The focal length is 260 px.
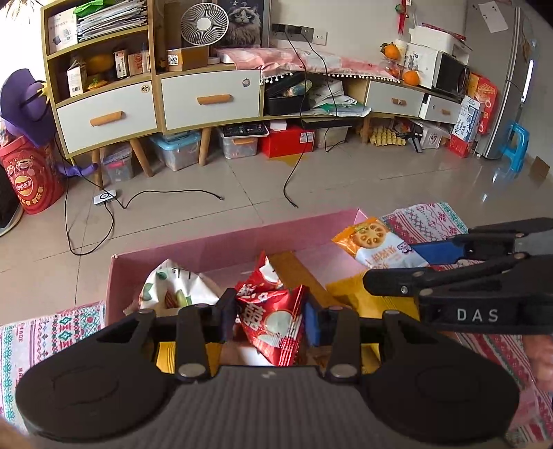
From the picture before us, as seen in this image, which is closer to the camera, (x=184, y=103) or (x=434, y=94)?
(x=184, y=103)

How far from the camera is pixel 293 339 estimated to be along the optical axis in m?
0.131

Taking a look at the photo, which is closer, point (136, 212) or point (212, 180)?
point (136, 212)

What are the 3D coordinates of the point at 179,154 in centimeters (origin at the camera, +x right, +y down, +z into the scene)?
(-35.6, -32.9, 94.5)

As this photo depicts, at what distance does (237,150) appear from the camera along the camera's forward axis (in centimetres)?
104.1

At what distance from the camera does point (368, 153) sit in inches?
48.04

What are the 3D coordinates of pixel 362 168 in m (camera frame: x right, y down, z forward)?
(0.433, -0.318, 1.103)

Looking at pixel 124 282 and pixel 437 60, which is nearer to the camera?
pixel 124 282

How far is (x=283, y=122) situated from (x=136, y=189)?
659 mm

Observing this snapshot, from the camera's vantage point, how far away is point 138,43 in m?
0.685

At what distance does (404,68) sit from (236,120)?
1131 millimetres

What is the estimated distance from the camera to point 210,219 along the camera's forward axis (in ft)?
2.616

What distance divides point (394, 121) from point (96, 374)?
67.68 inches

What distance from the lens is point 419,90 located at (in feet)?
3.608

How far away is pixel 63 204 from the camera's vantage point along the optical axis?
80.3cm

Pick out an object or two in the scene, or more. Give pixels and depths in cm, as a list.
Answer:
- red packet (273, 321): 13.5 cm
- pink box (221, 248): 23.2 cm
- white patterned bag (172, 286): 17.4 cm

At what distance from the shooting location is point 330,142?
1.191 m

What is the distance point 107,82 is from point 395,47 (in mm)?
1474
